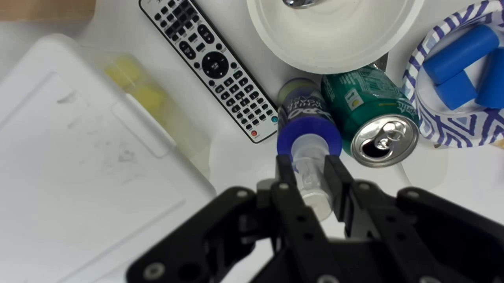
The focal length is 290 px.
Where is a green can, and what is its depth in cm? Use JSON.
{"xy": [373, 112], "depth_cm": 22.6}
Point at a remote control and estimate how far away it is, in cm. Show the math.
Location: (177, 17)
Opposite edges: (197, 74), (230, 47)
Apparent size = sqrt((230 - 197)^2 + (74 - 47)^2) = 43 px
True size ≈ 4.7 cm
Depth = focal length * true size / apparent size = 290 * 4.7 / 43 = 31.7 cm
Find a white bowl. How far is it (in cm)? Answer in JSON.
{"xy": [329, 37], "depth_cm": 29.6}
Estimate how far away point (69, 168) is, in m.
0.271
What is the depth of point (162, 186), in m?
0.268
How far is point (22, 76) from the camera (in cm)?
23.2
